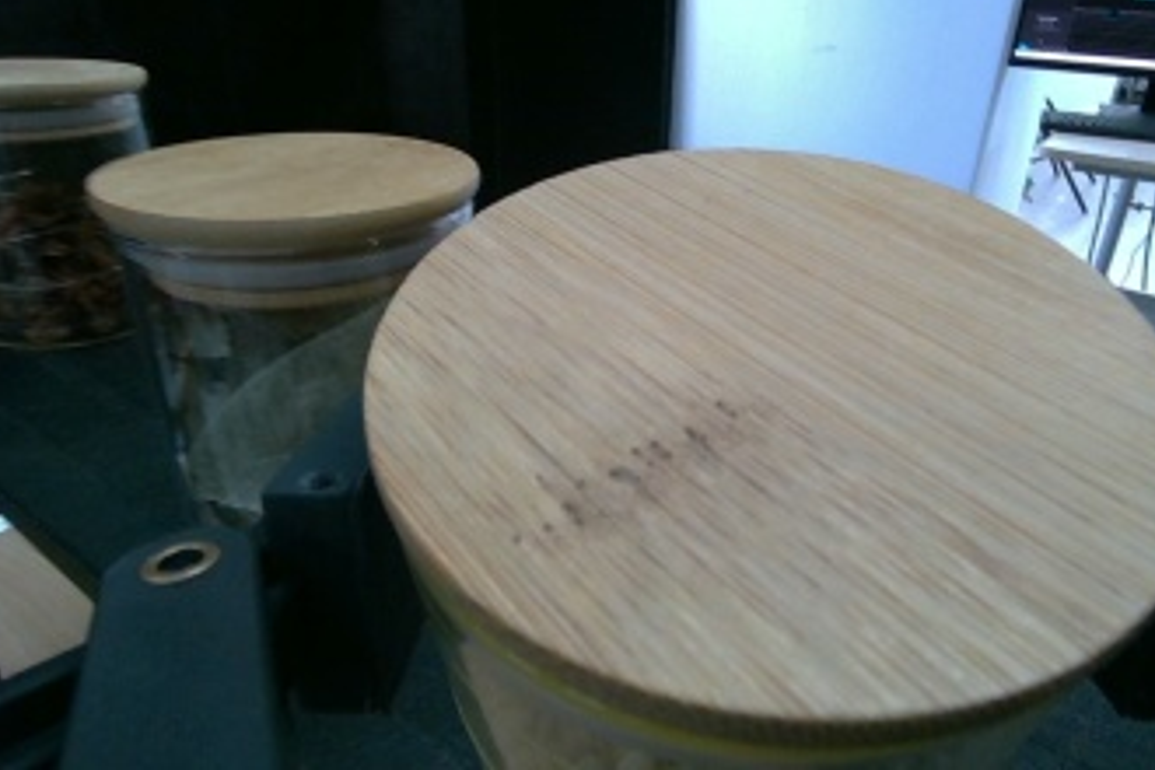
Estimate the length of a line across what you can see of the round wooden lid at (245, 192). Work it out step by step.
Physical size ~ 6.4 cm
Opposite edges: (89, 192), (474, 192)
Size in the image = 474 - 89 = 385 px
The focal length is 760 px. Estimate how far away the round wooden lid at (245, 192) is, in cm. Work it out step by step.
Distance = focal length * physical size / size in the image = 760 * 6.4 / 385 = 12.6 cm
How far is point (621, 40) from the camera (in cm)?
152.6
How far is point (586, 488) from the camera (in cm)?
6.3
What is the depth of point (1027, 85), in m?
1.663
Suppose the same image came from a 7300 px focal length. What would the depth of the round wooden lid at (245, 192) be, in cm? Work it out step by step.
Distance = focal length * physical size / size in the image = 7300 * 6.4 / 385 = 121.4 cm
